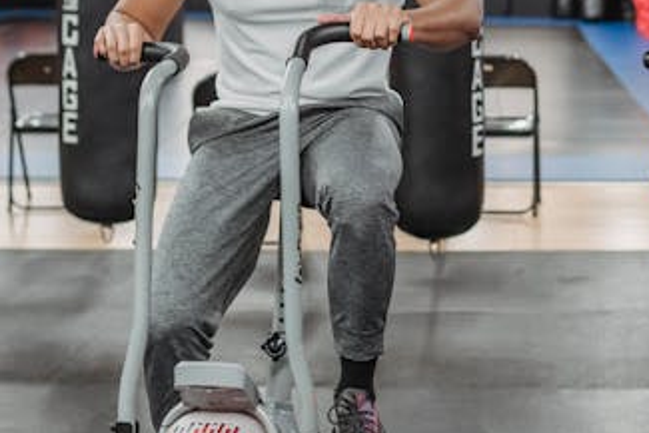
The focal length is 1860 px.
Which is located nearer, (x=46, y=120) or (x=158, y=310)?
(x=158, y=310)

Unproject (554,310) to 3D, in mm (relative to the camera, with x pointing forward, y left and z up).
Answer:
(5955, -735, -302)

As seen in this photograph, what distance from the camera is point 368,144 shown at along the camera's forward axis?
324 centimetres

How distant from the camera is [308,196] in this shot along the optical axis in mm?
3303

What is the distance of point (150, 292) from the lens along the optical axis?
126 inches

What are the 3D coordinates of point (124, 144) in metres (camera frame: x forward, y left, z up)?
(5.95, 0.63, 0.23)

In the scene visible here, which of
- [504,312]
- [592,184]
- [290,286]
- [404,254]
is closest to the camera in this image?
[290,286]

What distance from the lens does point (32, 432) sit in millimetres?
4611

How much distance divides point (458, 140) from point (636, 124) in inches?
211

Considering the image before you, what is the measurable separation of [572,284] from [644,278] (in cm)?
28

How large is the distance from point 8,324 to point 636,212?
9.94ft

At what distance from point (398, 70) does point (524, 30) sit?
12788mm

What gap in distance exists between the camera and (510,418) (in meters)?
4.66

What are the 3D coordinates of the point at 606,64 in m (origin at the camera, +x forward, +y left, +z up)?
(14.62, -2.23, 1.20)

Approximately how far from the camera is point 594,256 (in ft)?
22.5

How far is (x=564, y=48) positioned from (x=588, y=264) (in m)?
9.64

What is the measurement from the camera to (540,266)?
22.0ft

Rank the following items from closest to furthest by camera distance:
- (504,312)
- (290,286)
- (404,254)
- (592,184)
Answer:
(290,286), (504,312), (404,254), (592,184)

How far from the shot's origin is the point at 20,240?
287 inches

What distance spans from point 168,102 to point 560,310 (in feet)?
20.4

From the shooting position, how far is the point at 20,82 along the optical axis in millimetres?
7709

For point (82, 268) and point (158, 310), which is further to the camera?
point (82, 268)

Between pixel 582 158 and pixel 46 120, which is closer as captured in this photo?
pixel 46 120
